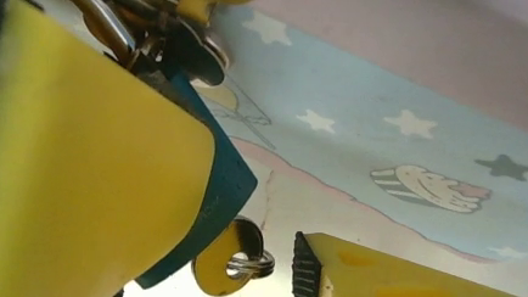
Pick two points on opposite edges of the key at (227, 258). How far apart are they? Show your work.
Actual span ≈ 1.4 cm
Edge pixels: (195, 274), (263, 241)
Apparent span = √((263 - 195)² + (274 - 241)²) = 76 px
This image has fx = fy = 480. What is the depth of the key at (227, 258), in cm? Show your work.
Depth = focal length · actual span / apparent span = 480 · 1.4 / 76 = 8.8 cm
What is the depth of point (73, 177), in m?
0.040
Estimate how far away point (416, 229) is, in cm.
13.4
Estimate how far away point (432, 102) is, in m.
0.065
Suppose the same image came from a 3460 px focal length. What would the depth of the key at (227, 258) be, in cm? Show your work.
Depth = focal length · actual span / apparent span = 3460 · 1.4 / 76 = 63.7 cm
